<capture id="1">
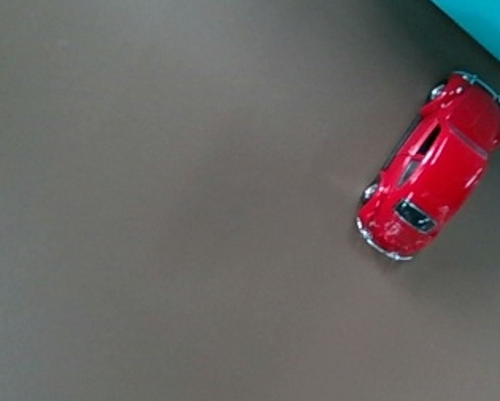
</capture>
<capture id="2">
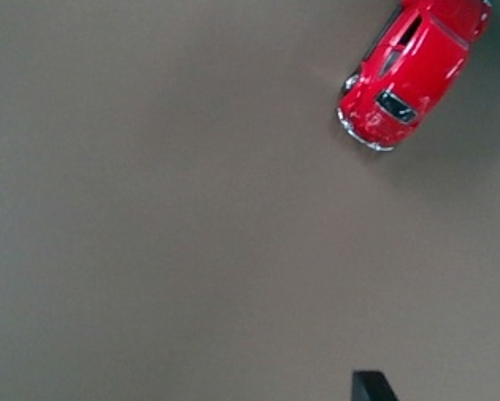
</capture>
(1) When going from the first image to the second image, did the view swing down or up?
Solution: down
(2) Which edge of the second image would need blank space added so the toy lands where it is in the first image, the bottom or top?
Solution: top
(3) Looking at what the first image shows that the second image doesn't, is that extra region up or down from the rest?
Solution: up
